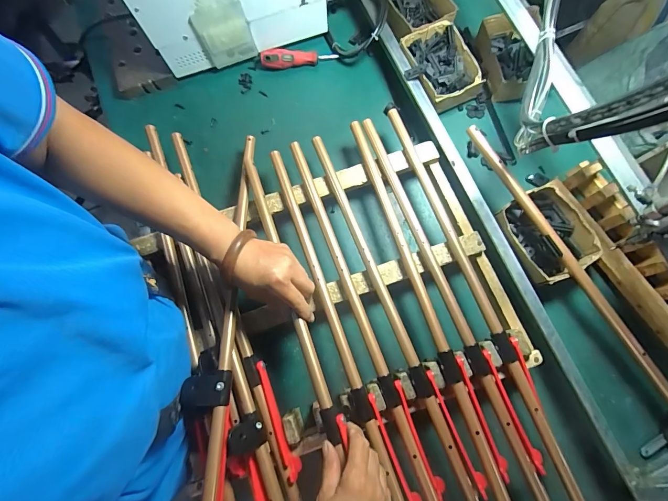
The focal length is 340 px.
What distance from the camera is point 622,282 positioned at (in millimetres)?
507

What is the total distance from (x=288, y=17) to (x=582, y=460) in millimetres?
849

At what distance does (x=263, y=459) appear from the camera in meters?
0.426

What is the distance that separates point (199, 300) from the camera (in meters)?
0.498

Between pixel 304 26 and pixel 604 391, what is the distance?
30.92 inches

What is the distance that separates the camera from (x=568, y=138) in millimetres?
270

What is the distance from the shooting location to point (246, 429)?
16.36 inches

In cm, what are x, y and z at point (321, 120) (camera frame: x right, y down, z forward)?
(-2.3, -23.7, 62.0)

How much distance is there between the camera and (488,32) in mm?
620

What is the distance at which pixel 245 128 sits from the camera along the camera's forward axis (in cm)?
63.1

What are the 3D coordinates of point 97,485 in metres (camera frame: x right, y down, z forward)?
(-0.159, 0.158, 0.229)

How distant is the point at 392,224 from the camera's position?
0.511m

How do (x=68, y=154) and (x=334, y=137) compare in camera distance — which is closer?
(x=68, y=154)

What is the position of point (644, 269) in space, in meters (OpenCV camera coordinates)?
(0.458, 0.028, 0.503)

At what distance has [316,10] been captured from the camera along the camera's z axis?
60.6 cm

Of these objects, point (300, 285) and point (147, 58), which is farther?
point (147, 58)

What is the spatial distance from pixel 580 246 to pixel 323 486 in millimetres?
498

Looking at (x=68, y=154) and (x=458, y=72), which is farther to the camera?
(x=458, y=72)

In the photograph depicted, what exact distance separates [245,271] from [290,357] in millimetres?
191

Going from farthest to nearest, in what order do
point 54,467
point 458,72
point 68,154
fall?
point 458,72, point 68,154, point 54,467

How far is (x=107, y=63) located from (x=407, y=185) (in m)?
0.636

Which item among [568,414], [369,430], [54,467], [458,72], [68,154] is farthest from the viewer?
[458,72]

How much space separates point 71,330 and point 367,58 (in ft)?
2.148
